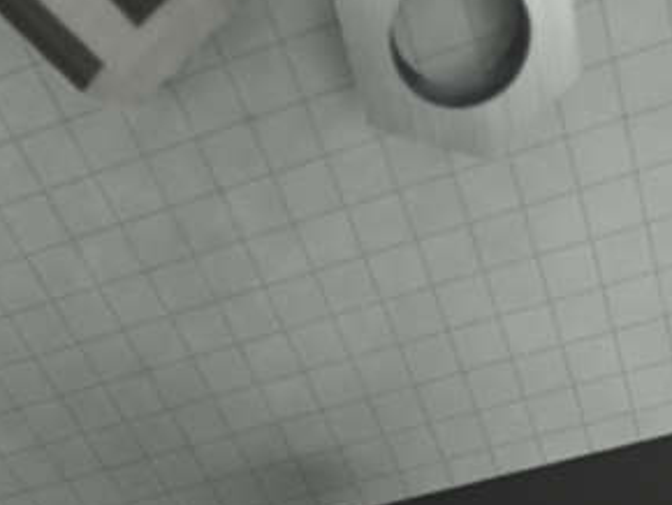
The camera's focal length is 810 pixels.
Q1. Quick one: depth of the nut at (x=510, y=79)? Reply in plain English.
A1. The estimated depth of the nut at (x=510, y=79) from the camera is 9.7 cm.

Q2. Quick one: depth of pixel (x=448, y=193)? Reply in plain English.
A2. The estimated depth of pixel (x=448, y=193) from the camera is 11.6 cm.

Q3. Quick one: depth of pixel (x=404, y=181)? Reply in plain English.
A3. The estimated depth of pixel (x=404, y=181) from the camera is 11.6 cm.

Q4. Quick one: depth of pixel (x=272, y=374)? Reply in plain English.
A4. The estimated depth of pixel (x=272, y=374) from the camera is 13.1 cm.

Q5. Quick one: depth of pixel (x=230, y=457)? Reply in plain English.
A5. The estimated depth of pixel (x=230, y=457) from the camera is 13.9 cm.

